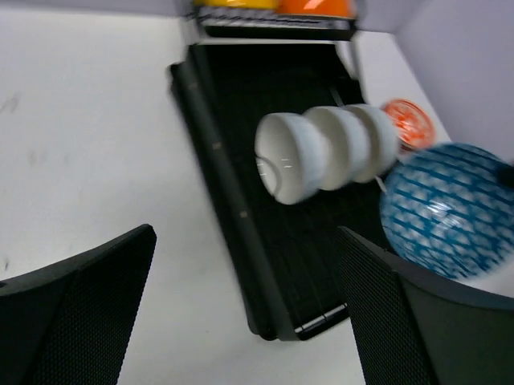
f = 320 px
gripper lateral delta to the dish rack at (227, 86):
left by 1.8 in
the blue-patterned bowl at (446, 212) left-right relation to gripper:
right
